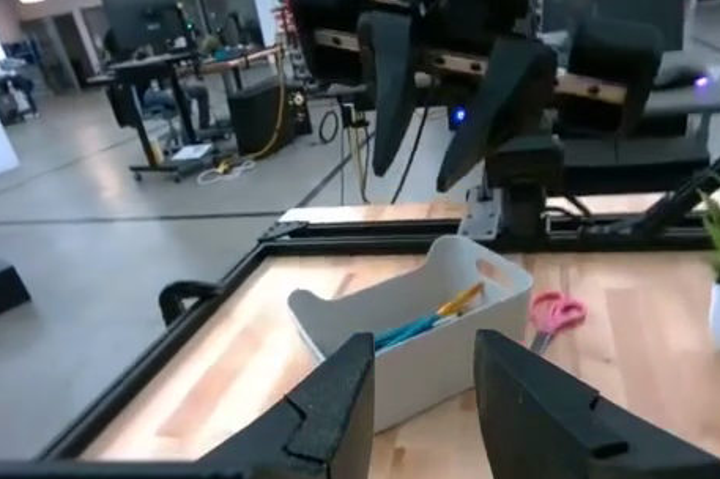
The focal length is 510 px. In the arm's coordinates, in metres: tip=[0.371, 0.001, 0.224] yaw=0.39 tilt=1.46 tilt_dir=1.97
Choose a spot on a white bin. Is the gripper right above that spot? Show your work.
White bin: at (426, 366)
Going straight down, the gripper lands: below the picture
Error right in the picture ≈ -0.001 m
Error up in the picture ≈ 0.232 m
Picture right, in the arm's axes = (cos(yaw), sin(yaw)) = (cos(0.39), sin(0.39)) = (0.925, 0.380)
Picture up, in the arm's axes = (-sin(yaw), cos(yaw)) = (-0.380, 0.925)
Move = error right × picture right + error up × picture up = -0.001 × (0.925, 0.380) + 0.232 × (-0.380, 0.925) = (-0.089, 0.214) m
Goal = tip + move = (0.371, 0.001) + (-0.089, 0.214) = (0.282, 0.215) m
Distance to move = √((-0.089)² + 0.214²) = 0.232 m
Lined up (within 0.02 m)? 0.232 ≥ 0.02, so no
